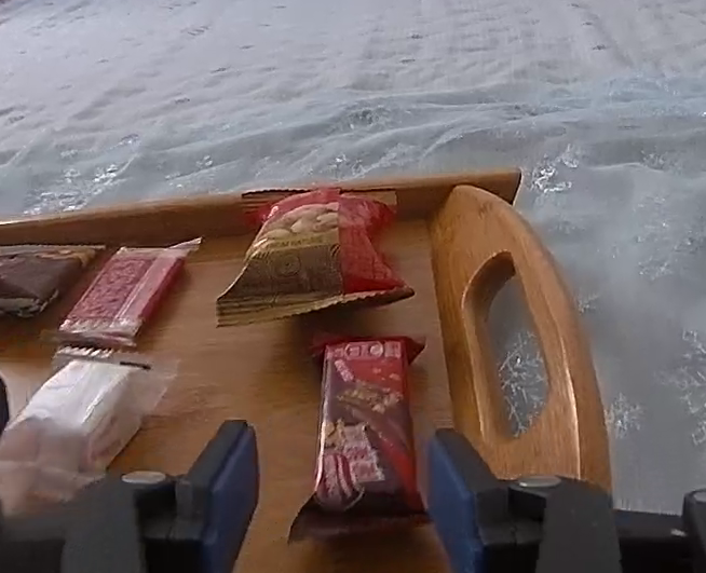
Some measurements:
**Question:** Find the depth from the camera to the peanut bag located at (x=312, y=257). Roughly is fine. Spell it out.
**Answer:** two hundred sixty-four millimetres

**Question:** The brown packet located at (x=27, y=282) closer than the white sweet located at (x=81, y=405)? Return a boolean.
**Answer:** false

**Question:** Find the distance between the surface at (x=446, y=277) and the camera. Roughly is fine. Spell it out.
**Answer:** two hundred ninety-four millimetres

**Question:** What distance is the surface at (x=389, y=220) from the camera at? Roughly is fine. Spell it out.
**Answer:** three hundred twenty-nine millimetres

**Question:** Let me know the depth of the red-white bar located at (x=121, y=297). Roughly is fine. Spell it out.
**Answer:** three hundred three millimetres

